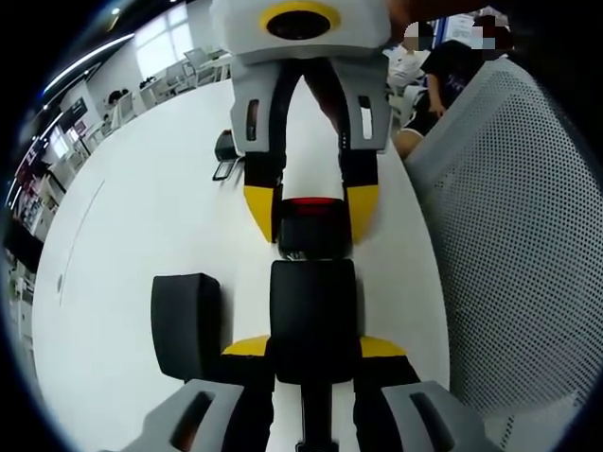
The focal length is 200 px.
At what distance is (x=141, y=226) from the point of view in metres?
0.186

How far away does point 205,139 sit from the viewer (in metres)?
0.265

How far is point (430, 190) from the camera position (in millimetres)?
200

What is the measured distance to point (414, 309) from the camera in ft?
0.419

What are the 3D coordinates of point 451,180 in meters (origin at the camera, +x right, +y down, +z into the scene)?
(0.159, -0.053, 0.168)

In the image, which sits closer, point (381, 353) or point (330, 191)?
point (381, 353)

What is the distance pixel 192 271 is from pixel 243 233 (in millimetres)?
58

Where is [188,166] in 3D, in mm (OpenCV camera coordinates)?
(-151, -81, 231)

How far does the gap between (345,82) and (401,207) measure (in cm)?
12.8

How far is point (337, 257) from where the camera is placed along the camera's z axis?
0.145 meters

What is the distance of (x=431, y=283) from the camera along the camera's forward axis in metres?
0.137

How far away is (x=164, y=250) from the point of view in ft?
0.546

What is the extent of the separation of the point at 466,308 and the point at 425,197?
0.450 ft

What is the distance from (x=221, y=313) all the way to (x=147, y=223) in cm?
15.0

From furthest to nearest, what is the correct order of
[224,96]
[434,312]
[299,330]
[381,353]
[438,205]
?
[224,96] > [438,205] > [434,312] > [299,330] > [381,353]

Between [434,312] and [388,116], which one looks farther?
[434,312]

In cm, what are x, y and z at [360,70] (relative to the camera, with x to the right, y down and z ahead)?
(3.3, -9.3, 8.9)

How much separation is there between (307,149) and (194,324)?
20.9 centimetres

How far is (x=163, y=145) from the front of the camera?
28.4cm

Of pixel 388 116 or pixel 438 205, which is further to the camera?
pixel 438 205

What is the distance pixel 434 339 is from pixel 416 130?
76.0cm

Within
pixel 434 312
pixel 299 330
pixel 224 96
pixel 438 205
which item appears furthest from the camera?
pixel 224 96

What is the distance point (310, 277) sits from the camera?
0.114 m
